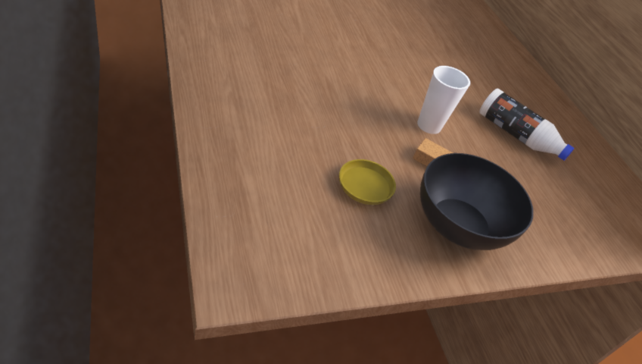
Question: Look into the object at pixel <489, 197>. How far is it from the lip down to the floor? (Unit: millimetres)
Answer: 69

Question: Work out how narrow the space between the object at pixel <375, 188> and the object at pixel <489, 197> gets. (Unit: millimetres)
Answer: 42

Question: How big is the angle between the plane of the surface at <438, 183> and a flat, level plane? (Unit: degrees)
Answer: 49

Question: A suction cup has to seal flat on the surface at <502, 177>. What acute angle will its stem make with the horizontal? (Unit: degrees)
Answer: 5

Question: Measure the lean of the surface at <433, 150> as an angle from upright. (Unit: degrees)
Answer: 90

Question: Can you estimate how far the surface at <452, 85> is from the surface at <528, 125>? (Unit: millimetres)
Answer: 173

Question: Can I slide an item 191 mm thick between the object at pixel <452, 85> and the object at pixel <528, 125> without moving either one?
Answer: nope

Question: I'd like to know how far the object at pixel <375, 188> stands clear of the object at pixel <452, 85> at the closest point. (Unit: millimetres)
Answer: 164

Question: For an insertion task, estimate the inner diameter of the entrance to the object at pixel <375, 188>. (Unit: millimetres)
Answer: 90

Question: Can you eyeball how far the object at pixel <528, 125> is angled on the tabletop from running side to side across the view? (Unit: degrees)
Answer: 44

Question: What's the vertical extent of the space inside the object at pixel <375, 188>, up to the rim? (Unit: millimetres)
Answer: 12

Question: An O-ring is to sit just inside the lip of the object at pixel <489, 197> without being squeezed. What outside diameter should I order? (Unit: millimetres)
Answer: 170

